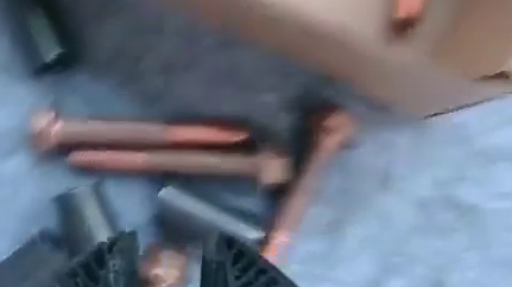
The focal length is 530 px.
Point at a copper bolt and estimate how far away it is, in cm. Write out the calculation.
Pixel: (335, 127)
Edge pixels: (262, 245), (343, 112)
Size in pixels = √((343 − 262)² + (245 − 112)²) = 156 px
Physical size ≈ 5.3 cm
Depth = focal length × physical size / size in pixels = 530 × 5.3 / 156 = 18.0 cm
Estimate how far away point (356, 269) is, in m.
0.190
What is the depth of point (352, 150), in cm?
19.2
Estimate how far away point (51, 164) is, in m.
0.204
